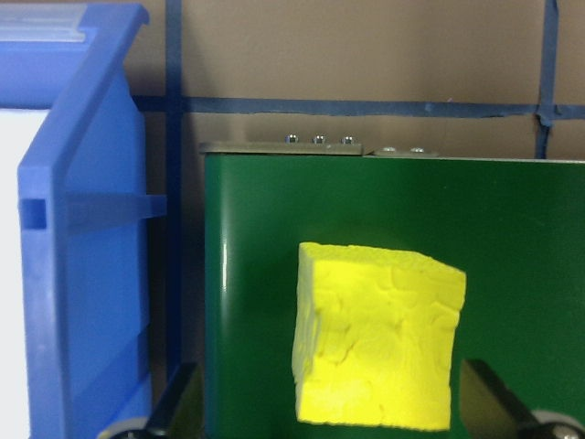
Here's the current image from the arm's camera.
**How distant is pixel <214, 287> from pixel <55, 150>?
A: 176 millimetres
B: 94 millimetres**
B: 94 millimetres

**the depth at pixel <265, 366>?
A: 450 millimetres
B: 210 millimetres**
B: 210 millimetres

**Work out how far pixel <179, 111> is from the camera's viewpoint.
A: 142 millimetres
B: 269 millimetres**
B: 269 millimetres

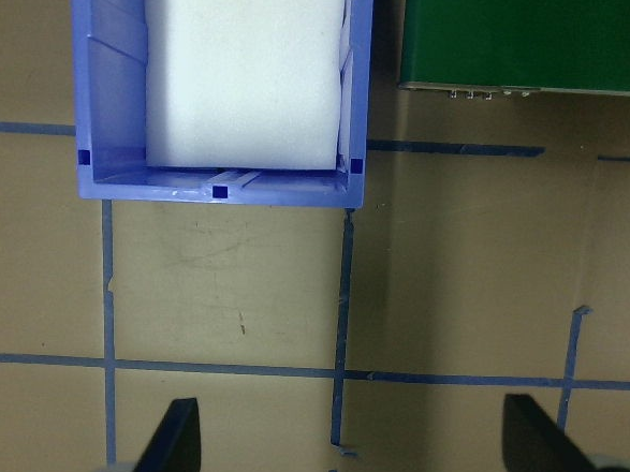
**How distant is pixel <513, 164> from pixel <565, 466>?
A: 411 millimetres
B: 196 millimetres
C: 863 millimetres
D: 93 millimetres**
A: 411 millimetres

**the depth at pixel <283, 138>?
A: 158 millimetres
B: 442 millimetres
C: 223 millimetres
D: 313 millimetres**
B: 442 millimetres

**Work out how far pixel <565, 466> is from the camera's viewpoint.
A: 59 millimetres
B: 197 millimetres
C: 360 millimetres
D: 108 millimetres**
D: 108 millimetres

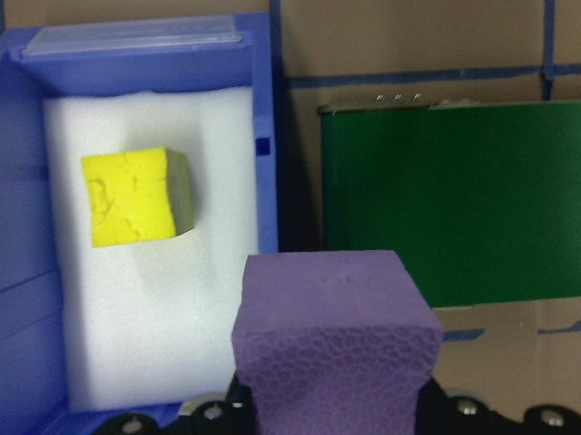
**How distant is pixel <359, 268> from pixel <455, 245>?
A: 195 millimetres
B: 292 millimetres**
A: 195 millimetres

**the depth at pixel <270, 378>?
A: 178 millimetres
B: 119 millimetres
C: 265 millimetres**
B: 119 millimetres

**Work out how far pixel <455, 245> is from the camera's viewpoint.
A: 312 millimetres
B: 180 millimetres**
A: 312 millimetres

